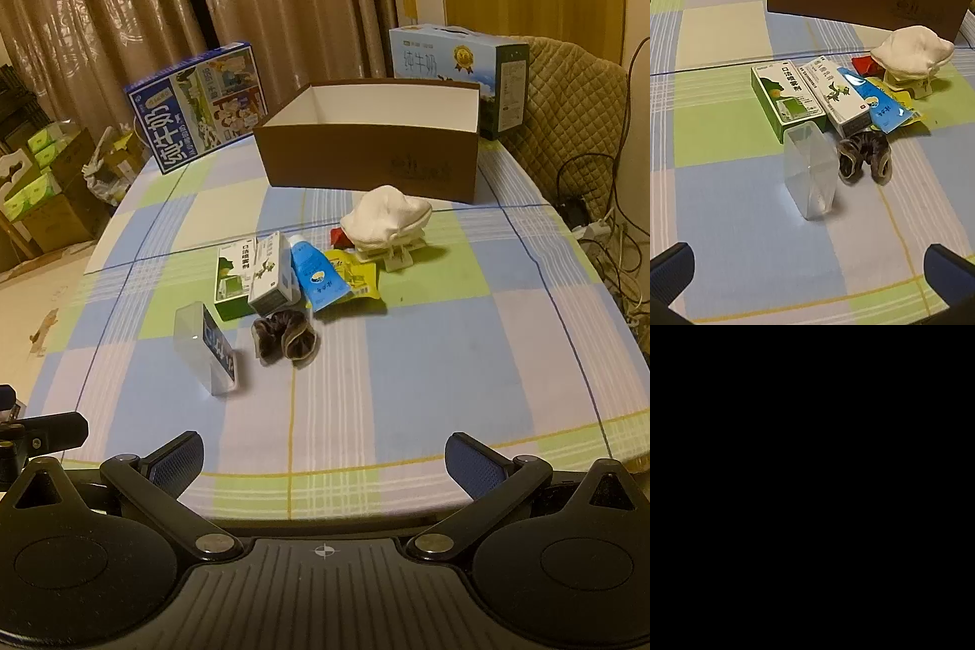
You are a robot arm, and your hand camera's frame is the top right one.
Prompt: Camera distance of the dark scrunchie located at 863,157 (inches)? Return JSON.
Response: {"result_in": 15.7}

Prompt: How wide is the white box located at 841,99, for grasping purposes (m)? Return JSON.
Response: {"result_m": 0.041}

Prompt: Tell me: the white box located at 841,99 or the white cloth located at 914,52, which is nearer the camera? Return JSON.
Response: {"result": "white box"}

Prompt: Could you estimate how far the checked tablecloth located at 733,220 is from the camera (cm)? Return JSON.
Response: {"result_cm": 34.6}

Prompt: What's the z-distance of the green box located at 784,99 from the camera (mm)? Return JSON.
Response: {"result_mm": 414}

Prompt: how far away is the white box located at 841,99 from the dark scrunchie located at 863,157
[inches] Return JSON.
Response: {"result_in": 2.8}

